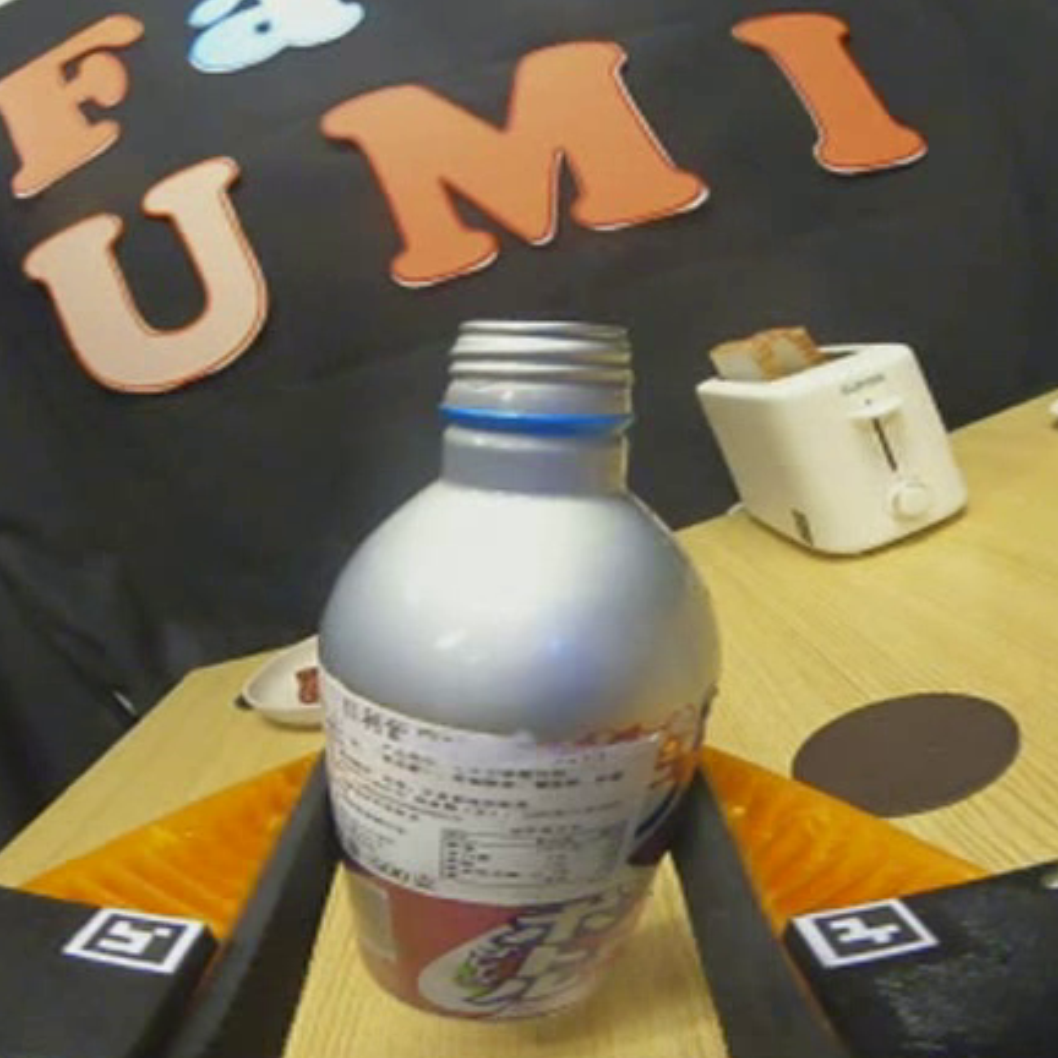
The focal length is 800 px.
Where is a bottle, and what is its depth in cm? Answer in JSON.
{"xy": [517, 635], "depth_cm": 10.0}
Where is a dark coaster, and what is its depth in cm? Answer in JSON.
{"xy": [900, 757], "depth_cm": 29.0}
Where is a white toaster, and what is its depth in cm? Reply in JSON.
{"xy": [833, 439], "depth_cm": 51.5}
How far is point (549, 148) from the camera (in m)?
0.801
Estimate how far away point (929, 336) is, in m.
0.789
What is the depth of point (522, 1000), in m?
0.119
